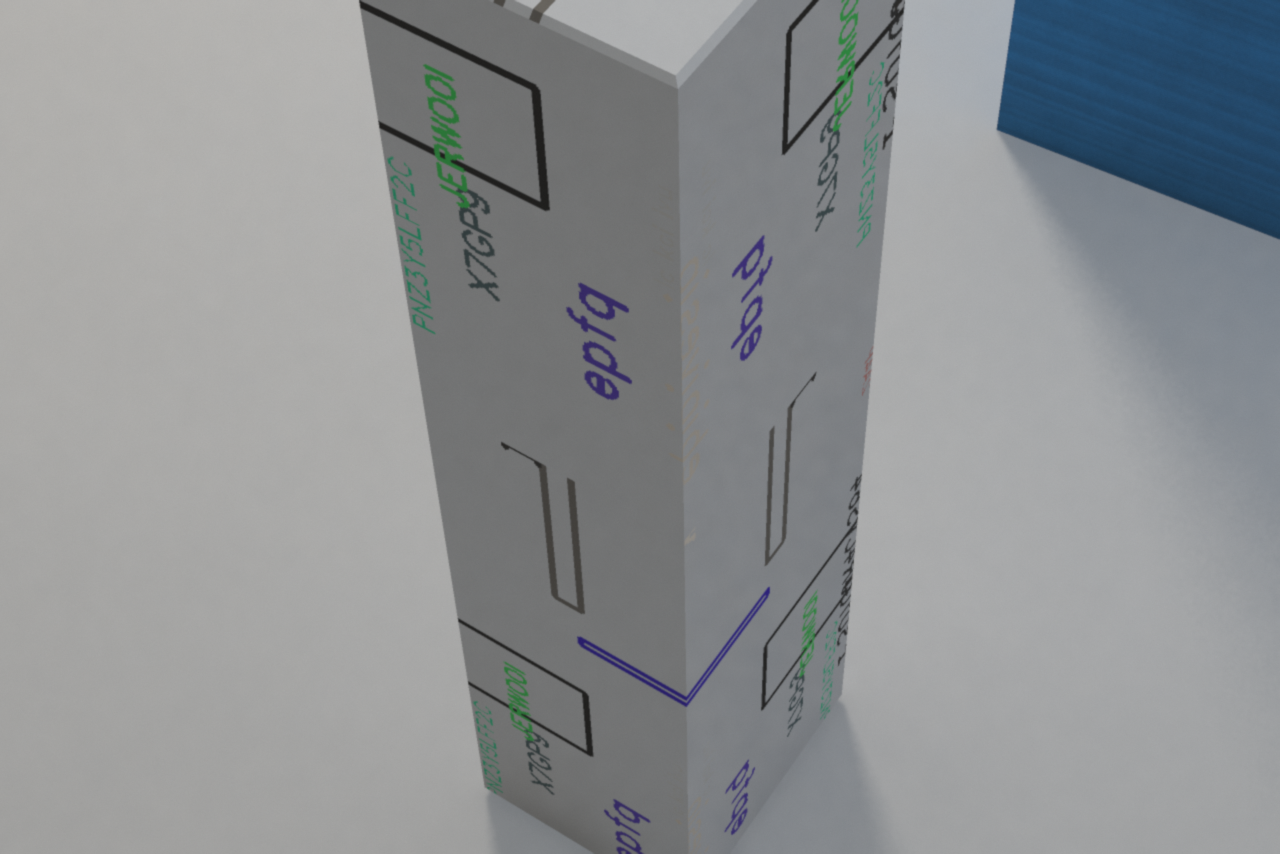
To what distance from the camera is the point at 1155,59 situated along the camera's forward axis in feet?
1.505

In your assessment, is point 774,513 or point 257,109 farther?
point 257,109

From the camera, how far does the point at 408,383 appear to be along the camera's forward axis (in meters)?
0.461

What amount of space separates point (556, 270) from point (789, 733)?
0.144m

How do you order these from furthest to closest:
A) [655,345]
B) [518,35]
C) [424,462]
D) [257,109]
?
[257,109]
[424,462]
[655,345]
[518,35]

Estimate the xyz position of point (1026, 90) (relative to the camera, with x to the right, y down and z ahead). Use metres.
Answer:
(0.077, -0.067, 0.483)

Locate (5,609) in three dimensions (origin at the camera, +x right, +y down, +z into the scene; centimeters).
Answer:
(-11.4, 3.3, 43.3)

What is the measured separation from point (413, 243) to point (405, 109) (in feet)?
0.080

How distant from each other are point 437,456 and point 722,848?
10.1 cm

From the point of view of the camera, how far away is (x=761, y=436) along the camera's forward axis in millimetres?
314

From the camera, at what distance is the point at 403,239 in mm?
293

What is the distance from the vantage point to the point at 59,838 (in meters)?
0.407

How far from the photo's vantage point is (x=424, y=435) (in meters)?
0.454

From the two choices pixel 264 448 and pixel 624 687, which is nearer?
pixel 624 687

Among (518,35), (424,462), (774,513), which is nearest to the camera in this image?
(518,35)

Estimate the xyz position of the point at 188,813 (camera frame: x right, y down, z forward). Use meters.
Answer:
(-0.076, 0.065, 0.409)

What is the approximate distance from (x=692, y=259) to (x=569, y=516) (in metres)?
0.065

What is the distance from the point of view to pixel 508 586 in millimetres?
346

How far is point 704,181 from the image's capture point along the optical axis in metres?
0.257

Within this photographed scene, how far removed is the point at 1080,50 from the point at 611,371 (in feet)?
0.695

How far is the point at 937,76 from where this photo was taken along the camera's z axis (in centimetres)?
50.5

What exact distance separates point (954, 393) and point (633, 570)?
15.2 cm

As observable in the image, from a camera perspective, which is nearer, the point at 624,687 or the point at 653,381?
the point at 653,381
